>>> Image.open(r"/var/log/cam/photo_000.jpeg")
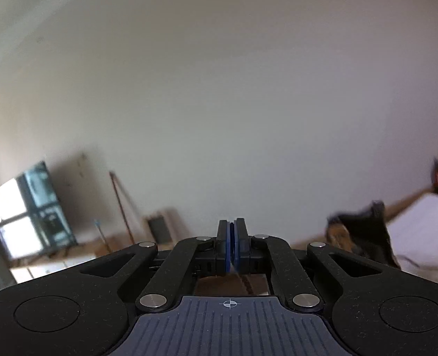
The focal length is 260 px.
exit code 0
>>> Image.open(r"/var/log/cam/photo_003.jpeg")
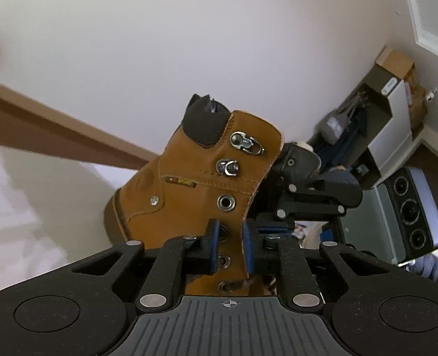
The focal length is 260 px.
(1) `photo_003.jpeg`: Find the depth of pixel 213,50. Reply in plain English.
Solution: It's roughly 4.8 ft from the lens.
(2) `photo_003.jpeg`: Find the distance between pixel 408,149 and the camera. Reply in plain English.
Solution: About 9.5 ft.
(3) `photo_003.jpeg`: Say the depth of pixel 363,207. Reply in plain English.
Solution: It's 0.8 ft away.
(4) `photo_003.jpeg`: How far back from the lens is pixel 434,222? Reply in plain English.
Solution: I'd say 0.6 ft.
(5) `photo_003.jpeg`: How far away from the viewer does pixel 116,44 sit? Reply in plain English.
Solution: The camera is 3.9 ft from pixel 116,44.
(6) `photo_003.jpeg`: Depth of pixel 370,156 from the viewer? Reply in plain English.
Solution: 8.5 ft or so.
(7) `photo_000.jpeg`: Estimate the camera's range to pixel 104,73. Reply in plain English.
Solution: It's roughly 5.6 ft from the lens.
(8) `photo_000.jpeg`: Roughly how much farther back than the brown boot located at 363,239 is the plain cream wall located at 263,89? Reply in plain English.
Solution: 3.8 ft.
